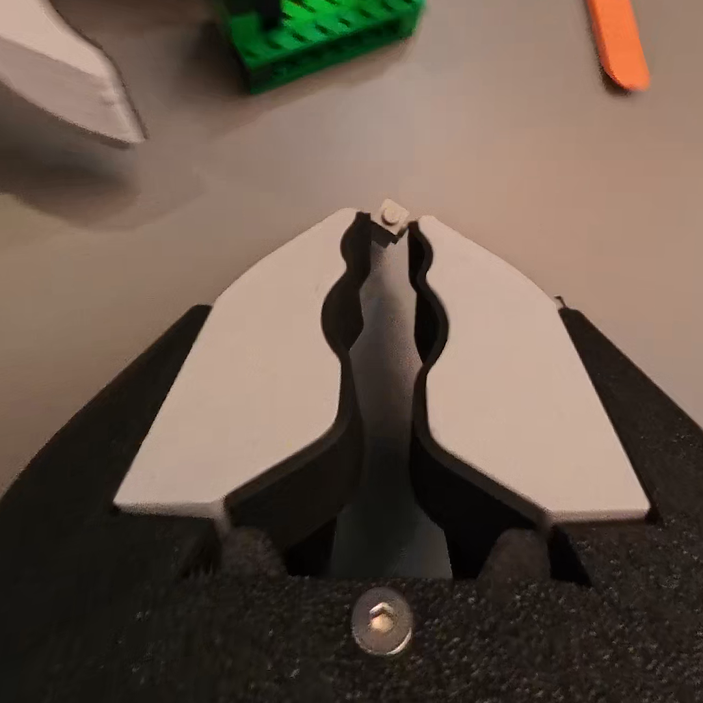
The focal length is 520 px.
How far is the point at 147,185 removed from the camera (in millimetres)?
153

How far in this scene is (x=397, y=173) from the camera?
0.163 meters

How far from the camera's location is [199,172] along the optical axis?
15.5cm

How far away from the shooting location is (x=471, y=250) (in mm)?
107

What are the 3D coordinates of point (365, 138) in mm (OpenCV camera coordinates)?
(5, -72, 163)

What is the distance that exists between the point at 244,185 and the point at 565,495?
12.7 cm

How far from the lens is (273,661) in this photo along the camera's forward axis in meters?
0.053

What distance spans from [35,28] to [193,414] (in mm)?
97

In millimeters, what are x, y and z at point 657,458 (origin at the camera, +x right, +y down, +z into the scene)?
(41, 13, 70)

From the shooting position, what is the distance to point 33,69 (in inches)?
4.40

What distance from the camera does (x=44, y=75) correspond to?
0.114m

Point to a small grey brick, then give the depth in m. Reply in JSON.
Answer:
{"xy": [392, 221], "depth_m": 0.135}

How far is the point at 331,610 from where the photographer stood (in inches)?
2.19

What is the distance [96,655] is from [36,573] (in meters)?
0.015
